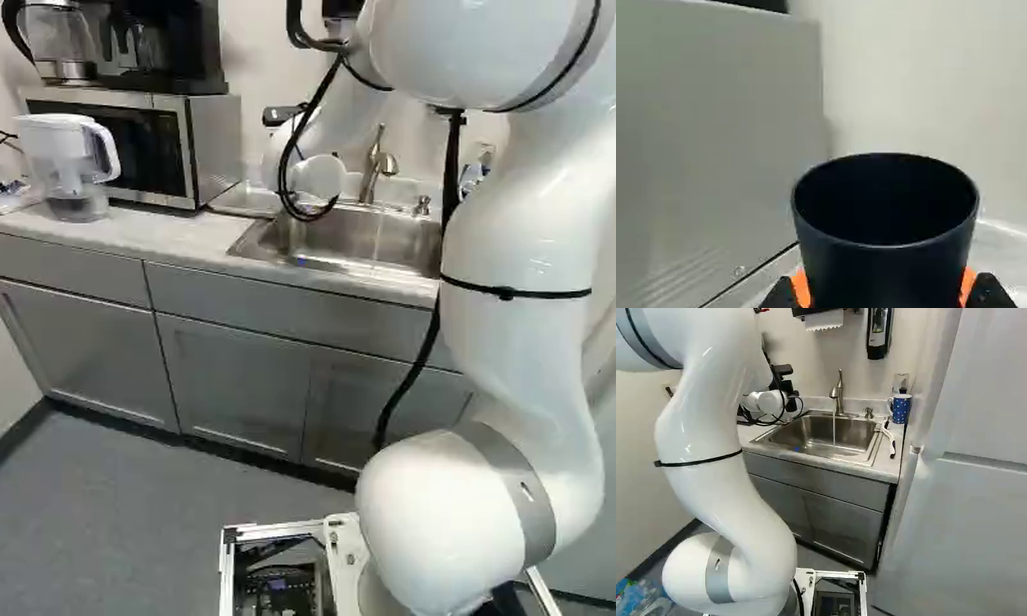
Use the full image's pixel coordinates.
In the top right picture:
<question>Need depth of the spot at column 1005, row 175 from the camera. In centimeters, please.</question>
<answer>34.4 centimeters</answer>
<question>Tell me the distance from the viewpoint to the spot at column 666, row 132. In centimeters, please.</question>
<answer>28.0 centimeters</answer>
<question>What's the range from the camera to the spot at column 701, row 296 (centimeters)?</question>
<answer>32.4 centimeters</answer>
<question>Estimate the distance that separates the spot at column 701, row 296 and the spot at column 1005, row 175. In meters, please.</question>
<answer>0.401 meters</answer>
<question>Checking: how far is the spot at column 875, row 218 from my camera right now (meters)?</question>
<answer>0.159 meters</answer>
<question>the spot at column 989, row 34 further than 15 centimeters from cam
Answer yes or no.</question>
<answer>Yes</answer>
